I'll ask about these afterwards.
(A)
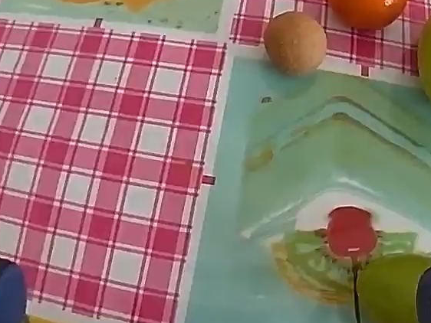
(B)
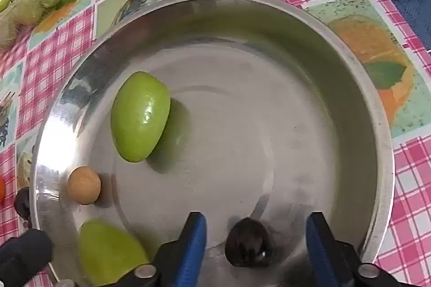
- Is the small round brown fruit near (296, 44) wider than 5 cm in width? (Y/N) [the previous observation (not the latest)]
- N
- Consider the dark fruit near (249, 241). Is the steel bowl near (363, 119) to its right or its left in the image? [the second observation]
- right
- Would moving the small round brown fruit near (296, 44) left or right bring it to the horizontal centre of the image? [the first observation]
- left
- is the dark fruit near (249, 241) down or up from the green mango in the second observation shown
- down
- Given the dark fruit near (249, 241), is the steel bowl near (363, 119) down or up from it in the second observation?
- up
